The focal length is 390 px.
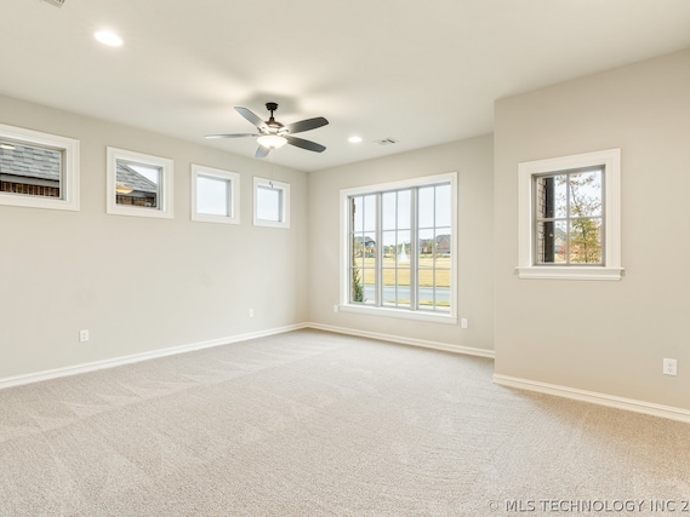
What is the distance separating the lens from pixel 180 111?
4.18m

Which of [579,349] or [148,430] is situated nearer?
[148,430]

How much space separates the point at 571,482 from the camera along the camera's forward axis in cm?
224

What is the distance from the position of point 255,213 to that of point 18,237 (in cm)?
300

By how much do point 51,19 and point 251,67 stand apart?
4.49ft

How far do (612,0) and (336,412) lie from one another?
3.43 metres

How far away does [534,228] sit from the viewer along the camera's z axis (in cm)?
380

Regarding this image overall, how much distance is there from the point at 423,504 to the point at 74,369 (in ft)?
13.0

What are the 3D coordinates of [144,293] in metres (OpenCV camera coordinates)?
(-2.49, 0.44, 4.77)

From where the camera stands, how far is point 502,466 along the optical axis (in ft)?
7.84

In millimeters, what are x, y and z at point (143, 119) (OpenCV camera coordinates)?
(-2310, -1599, 4398)

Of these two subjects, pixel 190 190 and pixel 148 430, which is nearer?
pixel 148 430

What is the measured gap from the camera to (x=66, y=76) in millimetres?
3344

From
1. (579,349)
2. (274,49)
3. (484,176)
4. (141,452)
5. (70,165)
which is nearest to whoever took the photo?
(141,452)

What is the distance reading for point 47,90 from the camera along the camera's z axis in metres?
3.60

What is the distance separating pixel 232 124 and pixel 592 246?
399 cm

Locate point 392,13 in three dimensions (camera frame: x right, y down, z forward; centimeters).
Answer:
(31, -161, 257)

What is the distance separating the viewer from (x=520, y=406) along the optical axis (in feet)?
11.0

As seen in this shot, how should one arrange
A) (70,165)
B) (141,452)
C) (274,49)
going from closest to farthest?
(141,452)
(274,49)
(70,165)

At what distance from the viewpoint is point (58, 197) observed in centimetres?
410

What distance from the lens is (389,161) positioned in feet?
19.7

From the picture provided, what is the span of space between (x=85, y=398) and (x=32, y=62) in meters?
2.88

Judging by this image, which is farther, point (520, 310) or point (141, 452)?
point (520, 310)
